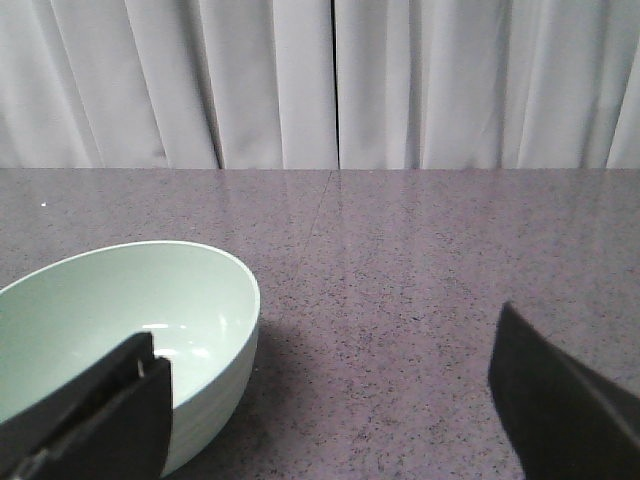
Seen from the wrist camera, the bowl @ (185, 292) is offset from the fingertips by 4.5in to the left.
The fingertips would come level with the bowl @ (185, 292) after a forward move of 10.5in.
